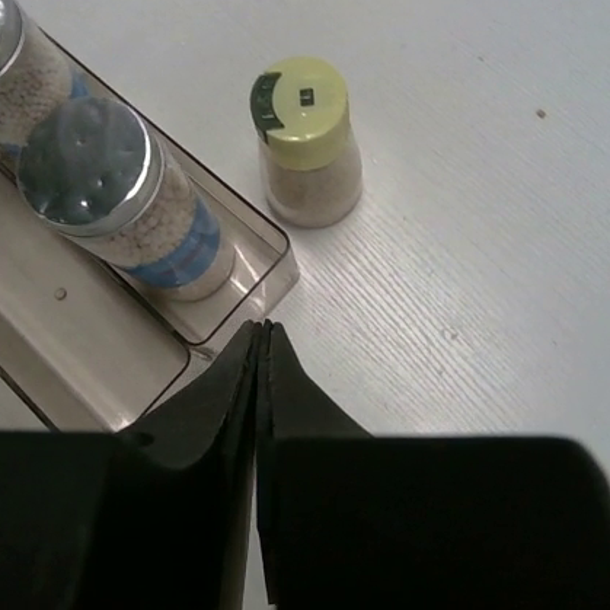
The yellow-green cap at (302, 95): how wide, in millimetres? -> My estimate is 46 mm.
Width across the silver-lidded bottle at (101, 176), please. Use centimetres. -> Maybe 5.1 cm.
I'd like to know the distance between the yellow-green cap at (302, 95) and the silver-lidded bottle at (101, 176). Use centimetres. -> I get 10.5 cm.
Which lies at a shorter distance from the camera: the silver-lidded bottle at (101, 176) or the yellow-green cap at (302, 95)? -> Should be the silver-lidded bottle.
